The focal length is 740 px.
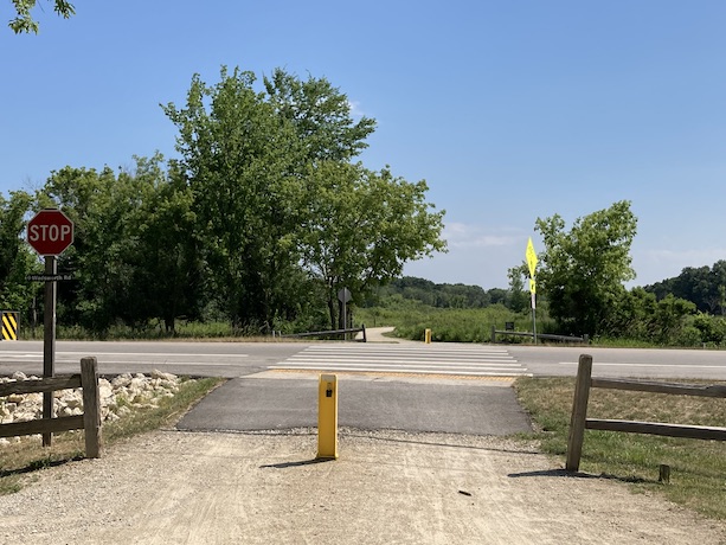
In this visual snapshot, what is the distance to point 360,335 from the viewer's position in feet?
167

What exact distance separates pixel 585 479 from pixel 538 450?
64.6 inches

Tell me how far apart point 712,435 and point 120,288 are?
119 feet

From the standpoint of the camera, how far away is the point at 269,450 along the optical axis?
988 cm

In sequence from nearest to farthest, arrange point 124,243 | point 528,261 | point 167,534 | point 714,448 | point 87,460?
point 167,534
point 87,460
point 714,448
point 528,261
point 124,243

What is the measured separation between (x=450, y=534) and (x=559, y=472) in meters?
3.15

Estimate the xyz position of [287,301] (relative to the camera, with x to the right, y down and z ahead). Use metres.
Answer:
(-4.13, 1.58, 40.41)

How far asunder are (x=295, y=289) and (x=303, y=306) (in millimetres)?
1398

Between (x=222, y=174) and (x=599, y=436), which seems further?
(x=222, y=174)

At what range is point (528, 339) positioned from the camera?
123 feet

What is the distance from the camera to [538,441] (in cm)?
1082

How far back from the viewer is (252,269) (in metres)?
39.9

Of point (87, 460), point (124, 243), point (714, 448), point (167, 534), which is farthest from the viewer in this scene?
point (124, 243)

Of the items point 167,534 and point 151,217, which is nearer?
point 167,534

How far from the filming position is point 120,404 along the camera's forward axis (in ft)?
47.6

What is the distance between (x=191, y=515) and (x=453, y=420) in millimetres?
6145

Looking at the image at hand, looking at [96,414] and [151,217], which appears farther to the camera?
[151,217]

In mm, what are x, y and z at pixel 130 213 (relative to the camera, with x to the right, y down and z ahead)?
(-12524, -3163, 40031)

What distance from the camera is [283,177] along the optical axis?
133 ft

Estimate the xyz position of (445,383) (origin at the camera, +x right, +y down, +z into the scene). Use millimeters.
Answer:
(1749, 2337, 15656)

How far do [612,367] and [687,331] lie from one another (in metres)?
22.8

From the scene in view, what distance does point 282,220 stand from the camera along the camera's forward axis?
3975cm

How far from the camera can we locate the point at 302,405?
13.1 m
